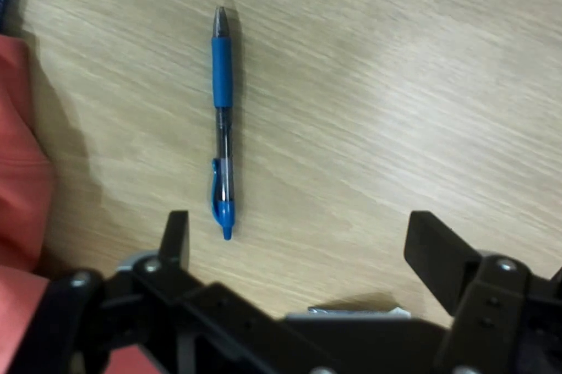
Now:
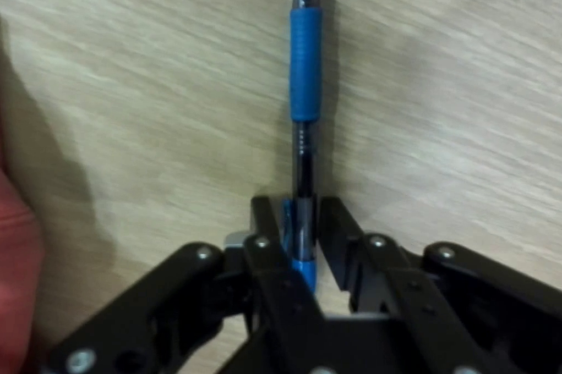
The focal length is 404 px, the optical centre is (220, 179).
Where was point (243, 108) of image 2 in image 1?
[185, 98]
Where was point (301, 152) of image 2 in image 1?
[221, 127]
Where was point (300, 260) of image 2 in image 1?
[223, 201]
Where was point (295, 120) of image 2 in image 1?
[216, 106]
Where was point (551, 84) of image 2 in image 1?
[384, 90]
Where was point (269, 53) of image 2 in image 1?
[200, 63]
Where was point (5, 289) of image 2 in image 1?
[30, 205]
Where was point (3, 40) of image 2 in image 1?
[36, 50]
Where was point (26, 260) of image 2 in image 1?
[43, 189]
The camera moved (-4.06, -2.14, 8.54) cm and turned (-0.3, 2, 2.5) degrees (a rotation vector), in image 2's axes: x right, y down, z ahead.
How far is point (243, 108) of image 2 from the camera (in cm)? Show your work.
Match in image 1: (185, 98)
Lens distortion: small
Corrected for the turn = (185, 98) rotated by (0.3, -2, -2.5) degrees = (167, 97)
Disparity in x = 167 - 243 = -76 px
Pixels from centre = 167 - 220 = -53 px
Depth = (focal length * move right - pixels from centre * move ahead) / disparity = (404 * (-4.06) - (-53) * 8.54) / (-76) = (-1640.24 - (-452.62)) / (-76) = -1187.62 / (-76) = 15.6 cm
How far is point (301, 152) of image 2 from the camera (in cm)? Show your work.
Match in image 1: (221, 127)
Lens distortion: small
Corrected for the turn = (221, 127) rotated by (0.3, -2, -2.5) degrees = (205, 125)
Disparity in x = 205 - 301 = -96 px
Pixels from centre = 205 - 220 = -15 px
Depth = (focal length * move right - pixels from centre * move ahead) / disparity = (404 * (-4.06) - (-15) * 8.54) / (-96) = (-1640.24 - (-128.1)) / (-96) = -1512.14 / (-96) = 15.8 cm
